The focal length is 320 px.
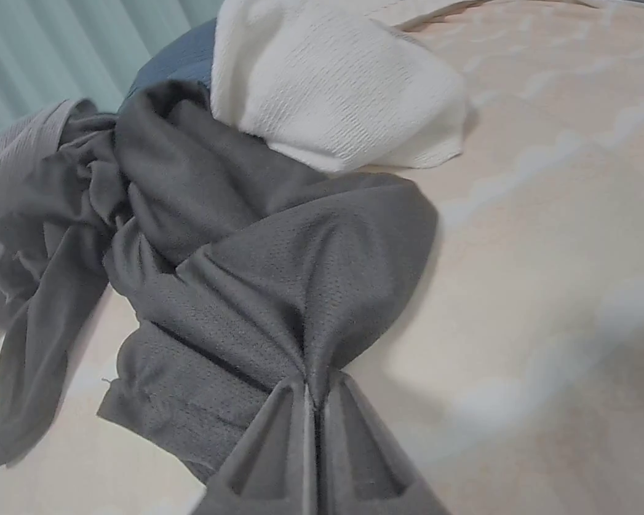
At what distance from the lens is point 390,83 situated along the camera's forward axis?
5.68 inches

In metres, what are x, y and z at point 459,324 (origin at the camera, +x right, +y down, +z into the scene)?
(0.045, 0.023, 0.101)

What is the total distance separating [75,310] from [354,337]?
16.3 cm

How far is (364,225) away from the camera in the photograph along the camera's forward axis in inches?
4.43

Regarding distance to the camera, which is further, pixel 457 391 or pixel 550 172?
pixel 550 172

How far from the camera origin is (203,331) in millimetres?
110

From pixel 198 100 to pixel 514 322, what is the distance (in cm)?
19.9

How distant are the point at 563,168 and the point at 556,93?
0.294 ft

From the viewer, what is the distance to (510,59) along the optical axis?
222 mm

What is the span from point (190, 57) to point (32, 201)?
0.168 meters

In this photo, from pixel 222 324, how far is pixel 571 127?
7.87 inches

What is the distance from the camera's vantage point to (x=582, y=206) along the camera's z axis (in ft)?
0.357

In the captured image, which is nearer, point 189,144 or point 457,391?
point 457,391

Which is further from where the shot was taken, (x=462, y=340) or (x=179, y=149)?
(x=179, y=149)

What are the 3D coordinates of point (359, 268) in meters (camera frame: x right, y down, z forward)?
(0.012, 0.004, 0.106)

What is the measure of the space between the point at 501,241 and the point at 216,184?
0.409 feet

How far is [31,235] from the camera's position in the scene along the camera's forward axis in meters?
0.213

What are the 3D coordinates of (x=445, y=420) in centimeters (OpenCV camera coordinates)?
(3.5, 4.7, 8.3)

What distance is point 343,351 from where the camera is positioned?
10.1cm

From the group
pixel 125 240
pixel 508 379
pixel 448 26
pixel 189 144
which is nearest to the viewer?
pixel 508 379

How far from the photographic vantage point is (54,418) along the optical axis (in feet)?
0.411

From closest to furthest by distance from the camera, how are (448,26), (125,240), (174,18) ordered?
(125,240) → (448,26) → (174,18)

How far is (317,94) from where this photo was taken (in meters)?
0.145
